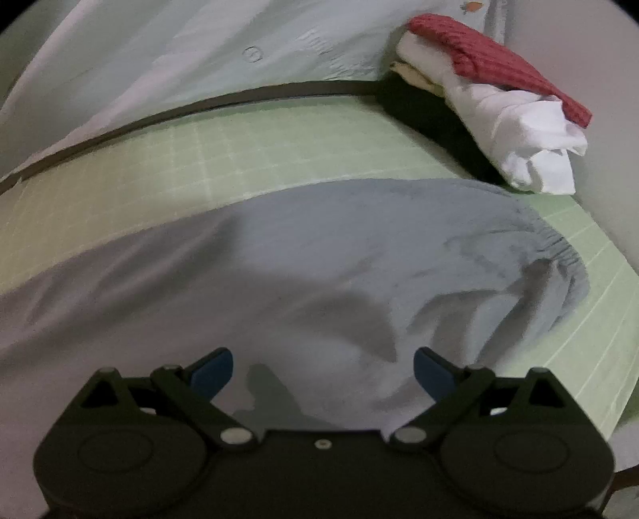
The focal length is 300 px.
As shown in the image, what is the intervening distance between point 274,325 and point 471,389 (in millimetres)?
148

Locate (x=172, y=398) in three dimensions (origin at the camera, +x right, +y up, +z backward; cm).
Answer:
(-4.1, -3.2, -6.6)

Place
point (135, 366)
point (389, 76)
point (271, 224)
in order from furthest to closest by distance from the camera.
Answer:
point (389, 76)
point (271, 224)
point (135, 366)

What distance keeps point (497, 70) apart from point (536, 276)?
25.1cm

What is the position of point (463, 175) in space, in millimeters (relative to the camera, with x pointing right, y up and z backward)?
(192, 143, -369)

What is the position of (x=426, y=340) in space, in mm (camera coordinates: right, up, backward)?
(70, -45, -198)

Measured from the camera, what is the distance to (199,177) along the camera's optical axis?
310 mm

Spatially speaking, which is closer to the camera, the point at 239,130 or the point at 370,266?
the point at 370,266

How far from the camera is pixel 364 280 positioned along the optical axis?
22.8 centimetres

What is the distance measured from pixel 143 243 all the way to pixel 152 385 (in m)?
0.20

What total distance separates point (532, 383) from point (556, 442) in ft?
0.10

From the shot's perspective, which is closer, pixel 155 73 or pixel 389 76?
pixel 155 73

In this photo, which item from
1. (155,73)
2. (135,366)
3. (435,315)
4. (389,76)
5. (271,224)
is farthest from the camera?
(389,76)

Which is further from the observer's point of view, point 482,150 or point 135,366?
point 482,150

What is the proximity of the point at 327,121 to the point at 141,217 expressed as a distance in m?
0.32

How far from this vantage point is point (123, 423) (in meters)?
0.05

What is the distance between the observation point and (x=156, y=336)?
183 mm

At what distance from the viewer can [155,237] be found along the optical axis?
0.763 feet

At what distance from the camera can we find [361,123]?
0.44m

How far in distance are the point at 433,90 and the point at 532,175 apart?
212 mm

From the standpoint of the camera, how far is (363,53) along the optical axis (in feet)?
1.31

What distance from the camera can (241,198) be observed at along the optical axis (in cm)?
29.0

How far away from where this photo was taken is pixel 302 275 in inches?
8.88
